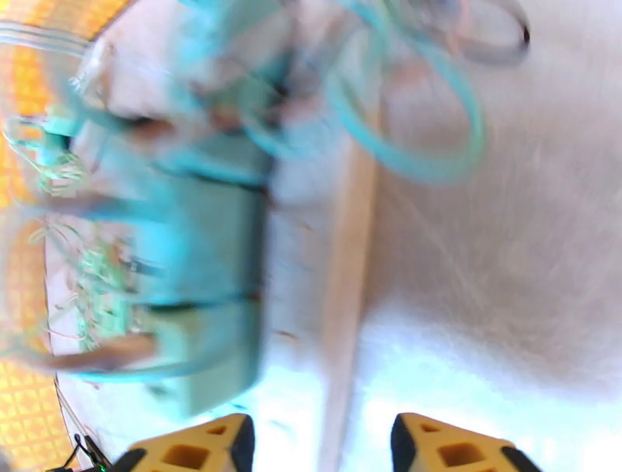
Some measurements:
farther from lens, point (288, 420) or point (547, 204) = point (288, 420)
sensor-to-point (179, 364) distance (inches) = 3.6
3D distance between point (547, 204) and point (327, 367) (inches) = 4.2
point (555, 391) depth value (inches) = 3.8
